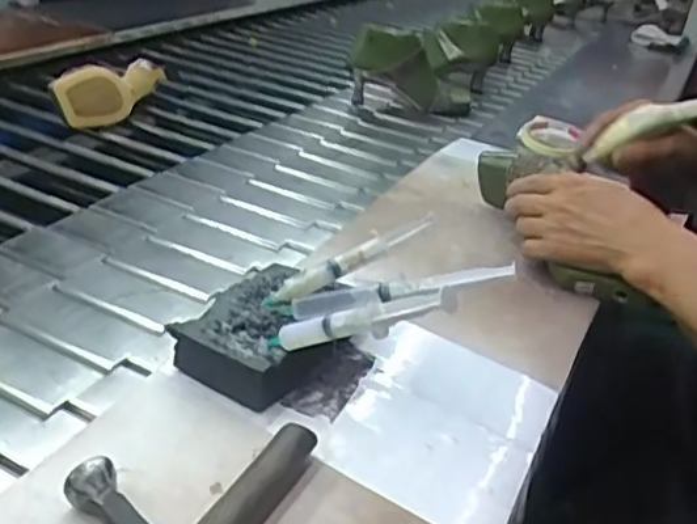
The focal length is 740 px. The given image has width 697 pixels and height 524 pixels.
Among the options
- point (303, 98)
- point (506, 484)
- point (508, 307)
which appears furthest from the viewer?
point (303, 98)

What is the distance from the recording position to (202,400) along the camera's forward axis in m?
0.489

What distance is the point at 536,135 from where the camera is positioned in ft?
3.479

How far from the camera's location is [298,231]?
861 mm

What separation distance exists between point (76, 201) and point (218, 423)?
1.605ft

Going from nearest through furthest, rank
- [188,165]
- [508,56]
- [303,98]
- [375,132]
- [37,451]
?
[37,451], [188,165], [375,132], [303,98], [508,56]

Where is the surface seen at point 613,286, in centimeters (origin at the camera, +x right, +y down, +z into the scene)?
(23.7, 2.2, 66.4)

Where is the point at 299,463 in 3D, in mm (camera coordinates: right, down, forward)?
(-28, 116, 429)

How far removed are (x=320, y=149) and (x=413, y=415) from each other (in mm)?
653

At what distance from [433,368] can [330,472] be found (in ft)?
0.447

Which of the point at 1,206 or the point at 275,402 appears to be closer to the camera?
the point at 275,402

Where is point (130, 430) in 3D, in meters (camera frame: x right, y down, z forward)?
(-0.134, 0.103, 0.455)

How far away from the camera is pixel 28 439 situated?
0.518 meters

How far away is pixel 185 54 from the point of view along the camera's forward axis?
1543 millimetres

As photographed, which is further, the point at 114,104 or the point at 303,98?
the point at 303,98

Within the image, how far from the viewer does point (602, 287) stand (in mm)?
672

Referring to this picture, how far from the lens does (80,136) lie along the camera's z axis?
100.9cm

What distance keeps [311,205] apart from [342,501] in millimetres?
529

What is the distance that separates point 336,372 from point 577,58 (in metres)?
1.336

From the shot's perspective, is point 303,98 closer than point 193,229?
No

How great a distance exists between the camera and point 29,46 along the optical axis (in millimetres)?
1278

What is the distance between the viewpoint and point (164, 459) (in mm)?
443

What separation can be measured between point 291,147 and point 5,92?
0.459 metres
